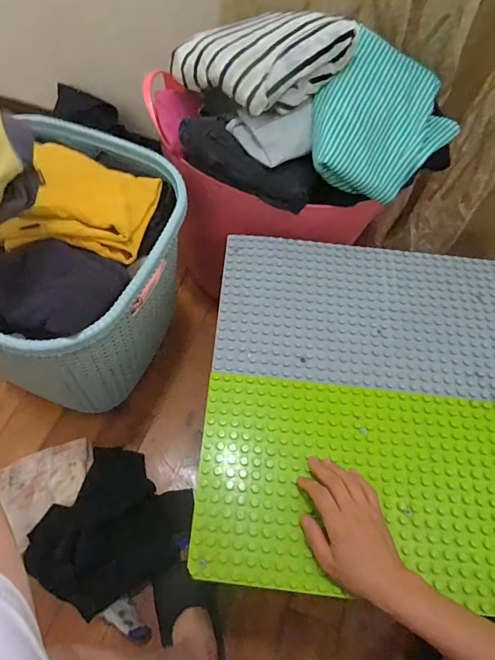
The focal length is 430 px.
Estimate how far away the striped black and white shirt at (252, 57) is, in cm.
65.1
